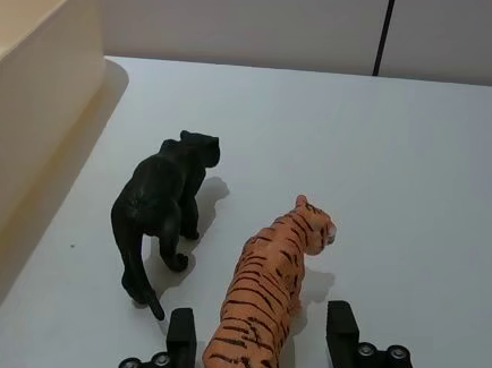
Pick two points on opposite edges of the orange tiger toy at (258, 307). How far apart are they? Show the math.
True size: about 2.5 cm
Edge pixels: (226, 295), (291, 319)
Size in the image = sqrt((291 - 226)^2 + (319 - 295)^2) = 69 px
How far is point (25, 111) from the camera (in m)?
0.218
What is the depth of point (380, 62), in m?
0.372
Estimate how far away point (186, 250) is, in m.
0.227
